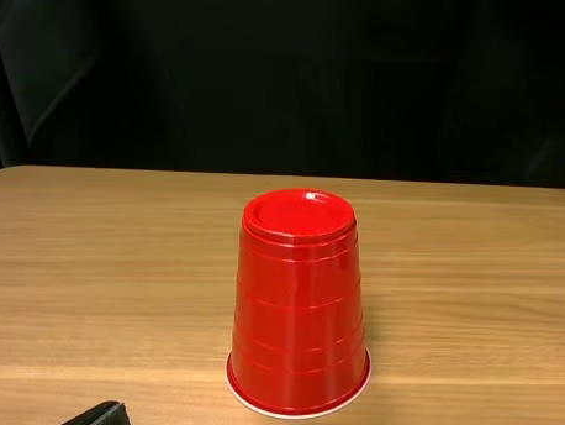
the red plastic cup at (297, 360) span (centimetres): 13.5
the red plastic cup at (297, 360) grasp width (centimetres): 7.1
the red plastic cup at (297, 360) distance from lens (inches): 10.8
